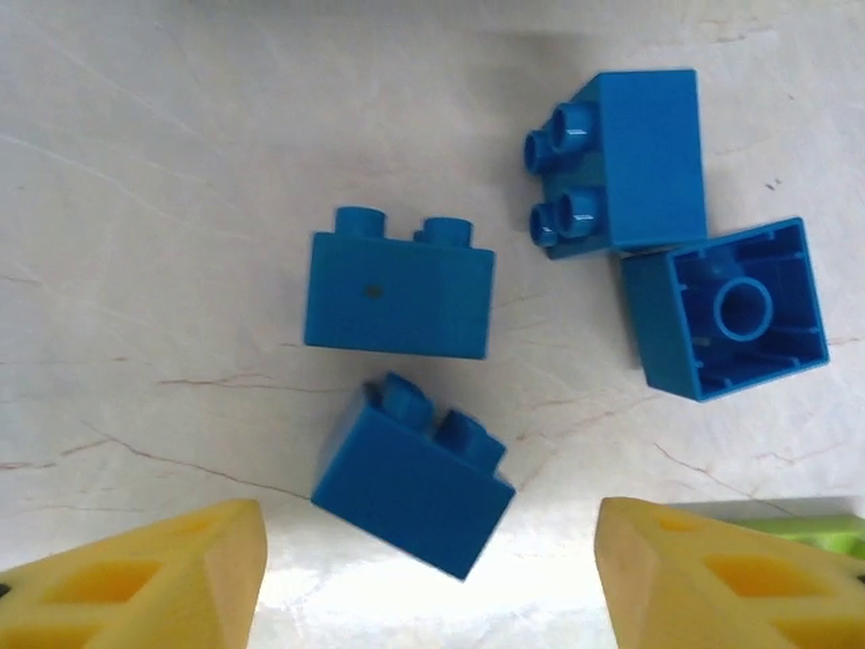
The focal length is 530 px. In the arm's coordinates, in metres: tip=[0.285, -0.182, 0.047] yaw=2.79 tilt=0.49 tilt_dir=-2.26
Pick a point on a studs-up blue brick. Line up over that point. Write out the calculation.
Studs-up blue brick: pixel (407, 479)
Going straight down, the gripper lands at: (429, 527)
Gap right in the image ≈ -0.004 m
Gap up in the image ≈ 0.008 m
Image right, in the arm's axes = (cos(yaw), sin(yaw)) = (cos(2.79), sin(2.79)) = (-0.939, 0.344)
Image up, in the arm's axes = (-sin(yaw), cos(yaw)) = (-0.344, -0.939)
Move = gap right * image right + gap up * image up = -0.004 * (-0.939, 0.344) + 0.008 * (-0.344, -0.939) = (0.001, -0.009) m
Target = tip + move = (0.285, -0.182) + (0.001, -0.009) = (0.286, -0.191) m
Distance to move = sqrt(0.001^2 + (-0.009)^2) = 0.009 m
Lined up before moving (within 0.02 m)? 0.009 < 0.02, so yes
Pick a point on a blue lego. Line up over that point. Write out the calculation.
Blue lego: pixel (725, 310)
Going straight down, the gripper lands at: (429, 527)
Gap right in the image ≈ 0.068 m
Gap up in the image ≈ 0.038 m
Image right, in the arm's axes = (cos(yaw), sin(yaw)) = (cos(2.79), sin(2.79)) = (-0.939, 0.344)
Image up, in the arm's axes = (-sin(yaw), cos(yaw)) = (-0.344, -0.939)
Move = gap right * image right + gap up * image up = 0.068 * (-0.939, 0.344) + 0.038 * (-0.344, -0.939) = (-0.077, -0.012) m
Target = tip + move = (0.285, -0.182) + (-0.077, -0.012) = (0.208, -0.194) m
Distance to move = sqrt((-0.077)^2 + (-0.012)^2) = 0.078 m
Lined up before moving (within 0.02 m)? 0.078 >= 0.02, so no
